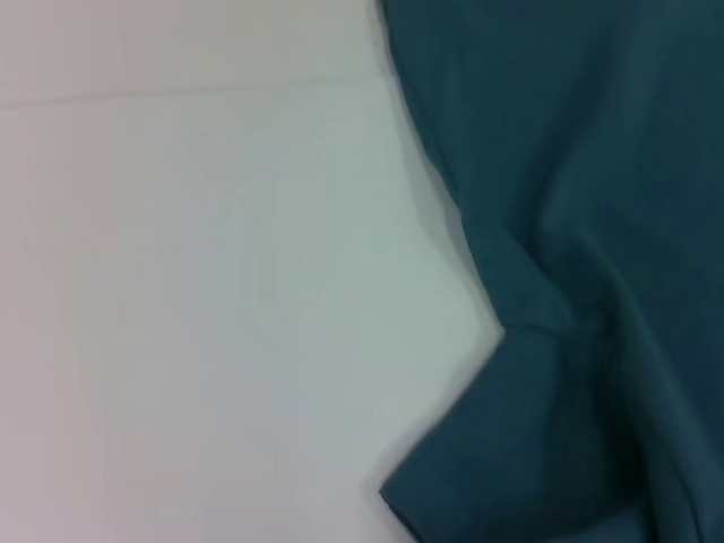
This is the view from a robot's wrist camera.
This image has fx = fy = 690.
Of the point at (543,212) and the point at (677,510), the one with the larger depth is the point at (543,212).
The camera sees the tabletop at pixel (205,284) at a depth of 0.27 metres.
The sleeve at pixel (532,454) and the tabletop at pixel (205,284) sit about 0.14 metres from each other.
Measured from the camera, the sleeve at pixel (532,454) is 0.24 metres away.
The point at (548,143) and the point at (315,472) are 0.17 metres apart.
